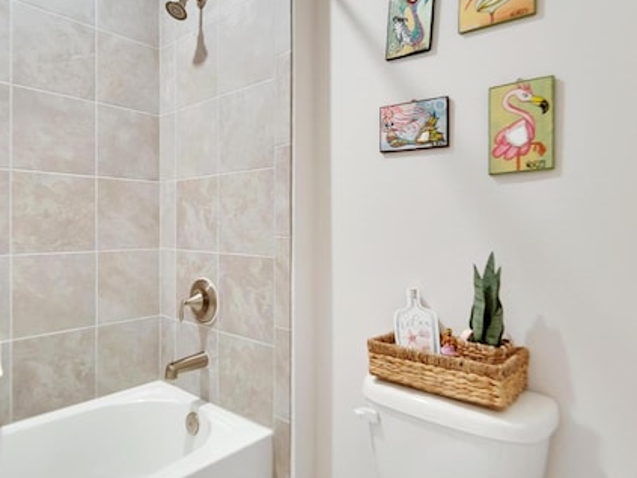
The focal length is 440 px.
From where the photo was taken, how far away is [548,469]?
104cm

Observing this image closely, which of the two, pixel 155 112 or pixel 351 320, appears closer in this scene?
pixel 351 320

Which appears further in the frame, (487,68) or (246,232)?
(246,232)

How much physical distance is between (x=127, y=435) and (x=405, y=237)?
4.33ft

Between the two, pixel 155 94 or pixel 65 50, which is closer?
pixel 65 50

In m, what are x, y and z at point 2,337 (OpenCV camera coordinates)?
(-1.07, 0.33, 1.40)

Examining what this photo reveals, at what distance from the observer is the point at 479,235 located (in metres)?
1.10

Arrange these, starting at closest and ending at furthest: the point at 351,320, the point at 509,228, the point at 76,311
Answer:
the point at 509,228 → the point at 351,320 → the point at 76,311

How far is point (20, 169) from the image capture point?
1.41 meters

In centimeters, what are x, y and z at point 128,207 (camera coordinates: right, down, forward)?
(-79, -13, 173)

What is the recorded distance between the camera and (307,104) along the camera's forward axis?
54.7 inches

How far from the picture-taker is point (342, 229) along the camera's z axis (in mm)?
1345

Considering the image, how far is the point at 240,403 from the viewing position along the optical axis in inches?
60.7

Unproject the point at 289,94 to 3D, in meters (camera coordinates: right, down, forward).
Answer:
(-0.09, -0.45, 1.35)

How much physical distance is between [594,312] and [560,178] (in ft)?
0.96

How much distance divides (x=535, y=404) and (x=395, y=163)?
0.66 m

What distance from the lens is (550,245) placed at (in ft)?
3.33

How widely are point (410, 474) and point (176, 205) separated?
128 centimetres

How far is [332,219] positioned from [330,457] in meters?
0.75

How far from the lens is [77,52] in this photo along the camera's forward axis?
1549 millimetres

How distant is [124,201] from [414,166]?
1178 mm

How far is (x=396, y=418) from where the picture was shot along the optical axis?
1049mm

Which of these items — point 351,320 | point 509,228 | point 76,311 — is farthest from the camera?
point 76,311
